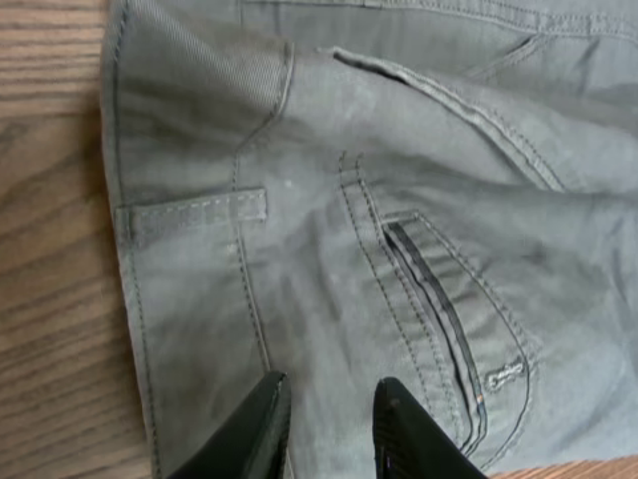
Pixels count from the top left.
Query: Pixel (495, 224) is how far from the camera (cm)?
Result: 19.9 cm
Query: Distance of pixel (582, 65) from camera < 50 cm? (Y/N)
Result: Y
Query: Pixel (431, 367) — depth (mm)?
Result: 160 mm
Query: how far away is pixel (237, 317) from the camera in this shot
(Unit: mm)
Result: 154 mm
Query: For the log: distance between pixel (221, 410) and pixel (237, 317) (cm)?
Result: 3.3 cm
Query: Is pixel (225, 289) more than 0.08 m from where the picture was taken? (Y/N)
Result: Y
